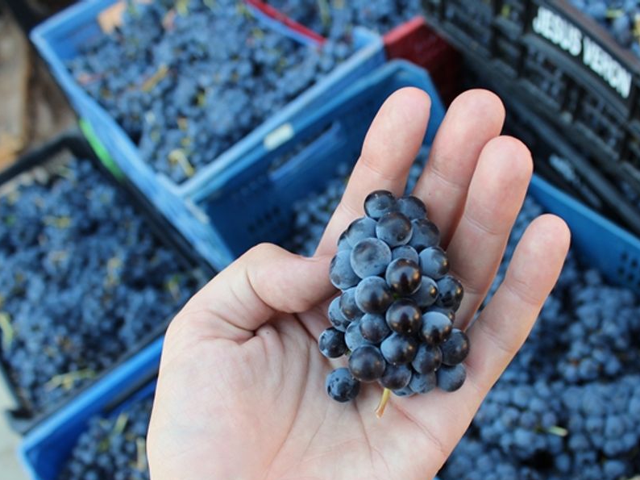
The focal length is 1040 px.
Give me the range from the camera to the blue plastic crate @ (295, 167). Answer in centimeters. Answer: 114.2 centimetres
